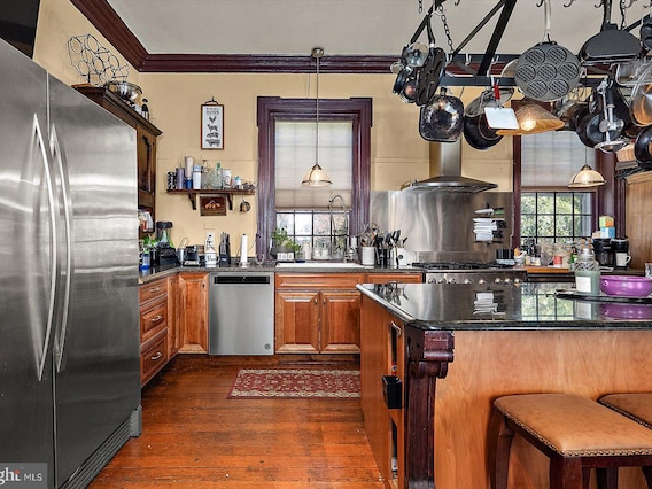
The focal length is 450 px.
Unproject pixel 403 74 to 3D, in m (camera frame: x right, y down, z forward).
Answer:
(0.41, -0.89, 2.37)

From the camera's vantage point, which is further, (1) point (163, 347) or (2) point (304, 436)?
(1) point (163, 347)

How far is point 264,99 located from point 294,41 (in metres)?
0.66

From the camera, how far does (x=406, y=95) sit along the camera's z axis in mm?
2396

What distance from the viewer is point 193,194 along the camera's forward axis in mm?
4559

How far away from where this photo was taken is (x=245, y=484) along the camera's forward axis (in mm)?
2076

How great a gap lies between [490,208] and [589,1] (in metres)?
1.95

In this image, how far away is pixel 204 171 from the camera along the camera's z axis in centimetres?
455

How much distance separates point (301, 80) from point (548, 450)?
4135 mm

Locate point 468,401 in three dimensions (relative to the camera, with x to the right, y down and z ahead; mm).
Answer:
(537, 589, 1695)

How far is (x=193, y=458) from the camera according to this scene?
232cm

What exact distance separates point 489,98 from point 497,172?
2572 millimetres

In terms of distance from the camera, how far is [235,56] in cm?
449

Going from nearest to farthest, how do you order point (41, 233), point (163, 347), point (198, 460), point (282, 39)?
point (41, 233) < point (198, 460) < point (163, 347) < point (282, 39)

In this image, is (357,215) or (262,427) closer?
(262,427)

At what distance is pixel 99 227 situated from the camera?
6.87ft

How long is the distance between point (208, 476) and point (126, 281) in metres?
1.06

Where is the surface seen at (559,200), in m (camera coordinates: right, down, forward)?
(2.52, -0.48, 4.85)

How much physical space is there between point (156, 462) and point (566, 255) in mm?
4047

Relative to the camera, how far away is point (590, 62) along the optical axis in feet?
6.10

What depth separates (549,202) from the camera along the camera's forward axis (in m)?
4.85

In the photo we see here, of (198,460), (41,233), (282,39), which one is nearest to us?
(41,233)
